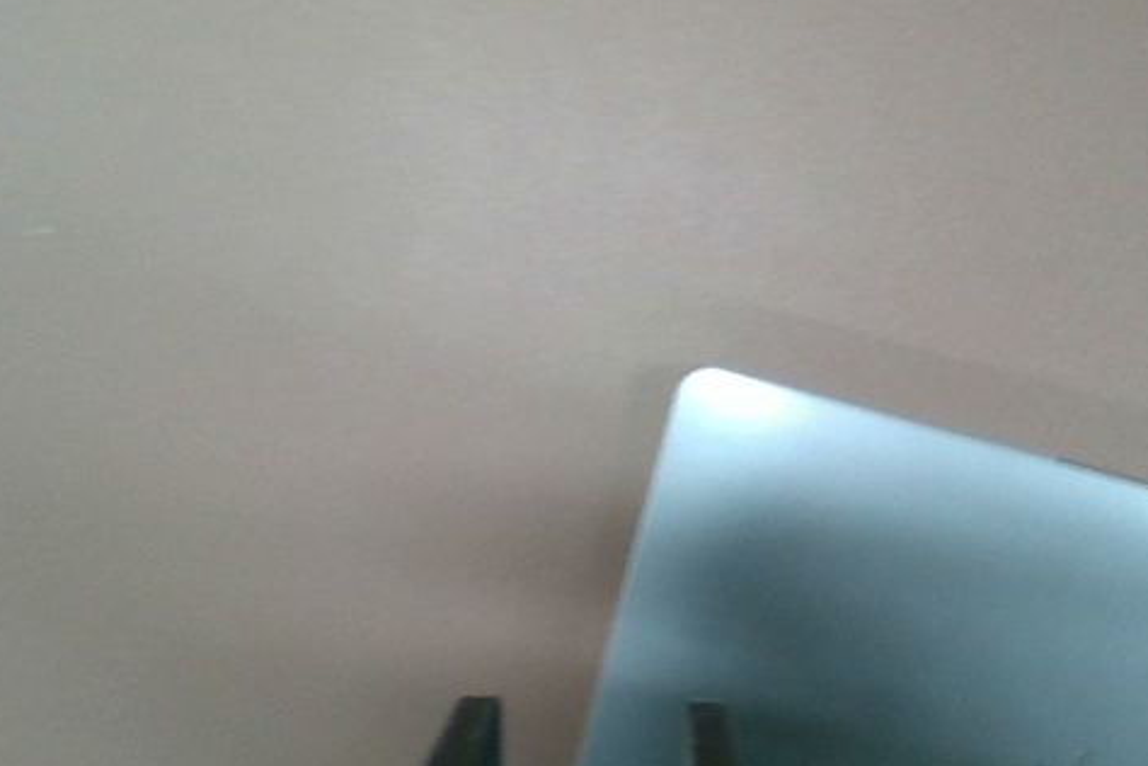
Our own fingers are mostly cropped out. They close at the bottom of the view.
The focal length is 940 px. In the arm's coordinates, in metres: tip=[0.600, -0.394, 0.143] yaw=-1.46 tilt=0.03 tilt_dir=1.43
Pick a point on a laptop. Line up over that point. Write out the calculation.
Laptop: at (928, 616)
Spot straight below the gripper: (633, 552)
Gap right in the picture ≈ 0.096 m
Gap up in the picture ≈ -0.023 m
Picture right, in the arm's axes = (cos(yaw), sin(yaw)) = (cos(-1.46), sin(-1.46)) = (0.111, -0.994)
Picture up, in the arm's axes = (-sin(yaw), cos(yaw)) = (0.994, 0.111)
Move = gap right × picture right + gap up × picture up = 0.096 × (0.111, -0.994) + (-0.023) × (0.994, 0.111) = (-0.012, -0.098) m
Target = tip + move = (0.600, -0.394) + (-0.012, -0.098) = (0.588, -0.492) m
Distance to move = √((-0.012)² + (-0.098)²) = 0.099 m
Lined up to begin with (within 0.02 m)? 0.099 ≥ 0.02, so no
